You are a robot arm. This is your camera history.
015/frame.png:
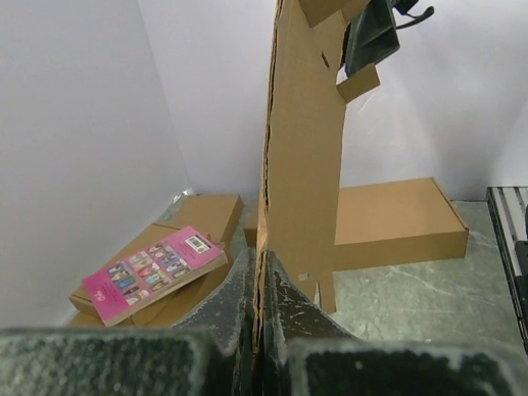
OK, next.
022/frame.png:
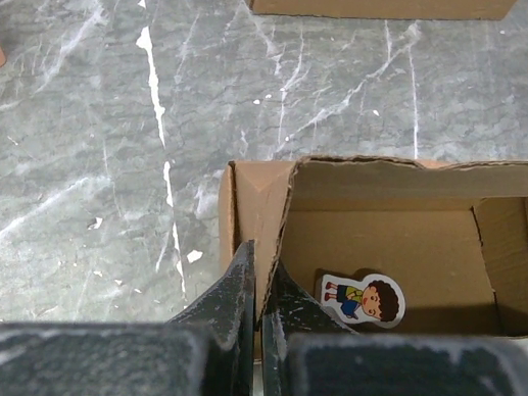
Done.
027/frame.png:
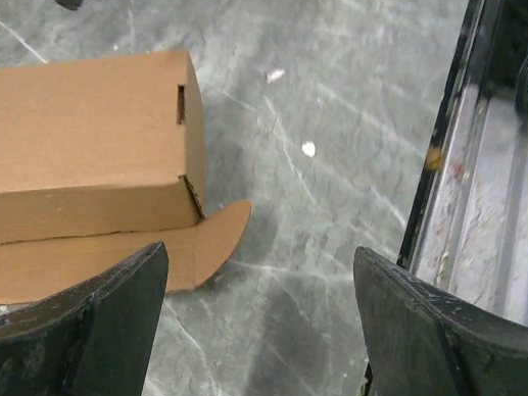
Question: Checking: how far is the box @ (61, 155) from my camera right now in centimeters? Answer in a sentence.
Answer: The depth is 20.1 centimetres.

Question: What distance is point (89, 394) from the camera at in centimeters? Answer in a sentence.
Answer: Point (89, 394) sits about 8.1 centimetres away.

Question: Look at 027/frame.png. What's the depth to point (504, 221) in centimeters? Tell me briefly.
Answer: 23.2 centimetres from the camera.

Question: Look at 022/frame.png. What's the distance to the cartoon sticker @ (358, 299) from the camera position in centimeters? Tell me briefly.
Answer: 22.5 centimetres or so.

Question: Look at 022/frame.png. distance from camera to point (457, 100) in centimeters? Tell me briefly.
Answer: 33.4 centimetres from the camera.

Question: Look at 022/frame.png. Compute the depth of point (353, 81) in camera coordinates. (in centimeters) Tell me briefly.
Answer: Maybe 31.6 centimetres.

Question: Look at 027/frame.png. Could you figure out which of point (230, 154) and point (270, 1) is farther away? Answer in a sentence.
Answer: Point (270, 1) is farther.

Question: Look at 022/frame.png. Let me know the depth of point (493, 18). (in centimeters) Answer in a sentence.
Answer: It's 38.8 centimetres away.

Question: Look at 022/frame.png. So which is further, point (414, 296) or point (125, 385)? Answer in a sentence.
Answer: Point (414, 296) is the farther one.

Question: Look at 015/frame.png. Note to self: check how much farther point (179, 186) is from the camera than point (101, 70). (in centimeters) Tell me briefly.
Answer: 26.9 centimetres more distance.

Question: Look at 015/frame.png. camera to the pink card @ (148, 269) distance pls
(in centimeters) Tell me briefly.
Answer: About 62.2 centimetres.

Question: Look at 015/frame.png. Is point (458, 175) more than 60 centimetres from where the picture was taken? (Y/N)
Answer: Y

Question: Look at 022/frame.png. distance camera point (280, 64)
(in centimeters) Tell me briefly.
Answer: Roughly 30.7 centimetres.

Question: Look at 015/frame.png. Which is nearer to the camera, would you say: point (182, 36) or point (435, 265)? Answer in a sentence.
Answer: Point (435, 265) is the nearer one.

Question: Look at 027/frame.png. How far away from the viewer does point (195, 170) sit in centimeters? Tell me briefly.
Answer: Depth: 22.0 centimetres.

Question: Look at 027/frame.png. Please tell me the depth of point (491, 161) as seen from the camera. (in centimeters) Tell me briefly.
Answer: Maybe 25.4 centimetres.

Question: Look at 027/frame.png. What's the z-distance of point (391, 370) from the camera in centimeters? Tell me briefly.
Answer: Depth: 10.1 centimetres.

